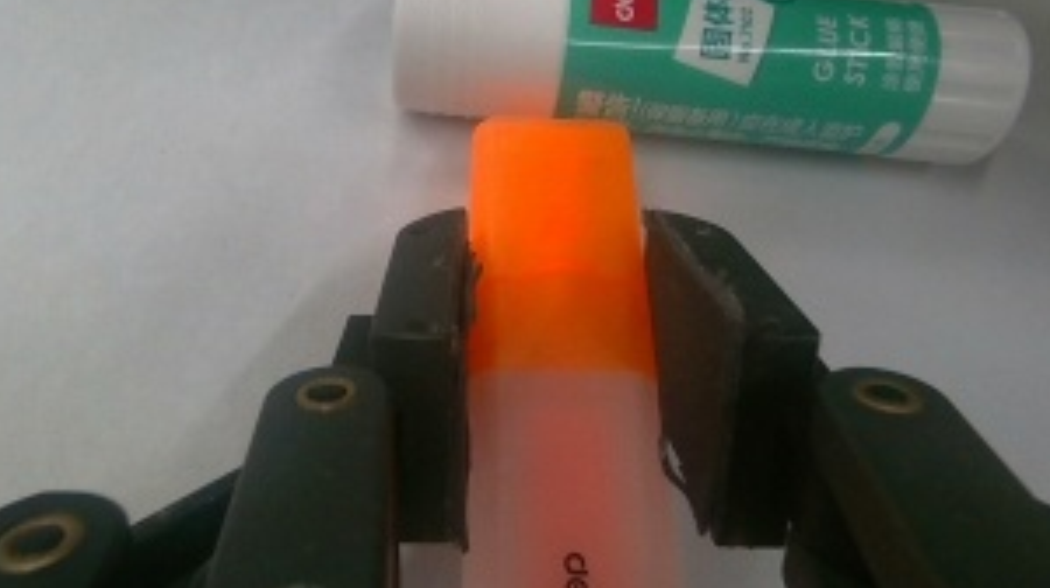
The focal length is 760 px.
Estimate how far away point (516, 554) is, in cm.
7.6
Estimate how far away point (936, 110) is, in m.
0.117
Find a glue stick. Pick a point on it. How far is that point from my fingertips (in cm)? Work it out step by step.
Where the fingertips would meet: at (547, 279), depth ≈ 11.2 cm
Glue stick: at (694, 57), depth ≈ 11.3 cm
Forward = object depth − fingertip depth = 11.3 − 11.2 = 0.1 cm
Right of the fingertips ≈ 2.2 cm
Down from the fingertips ≈ -3.3 cm
Straight-line distance = √(forward² + right² + down²) = √(0.1² + 2.2² + (-3.3)²) = 4.0 cm
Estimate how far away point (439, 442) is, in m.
0.077
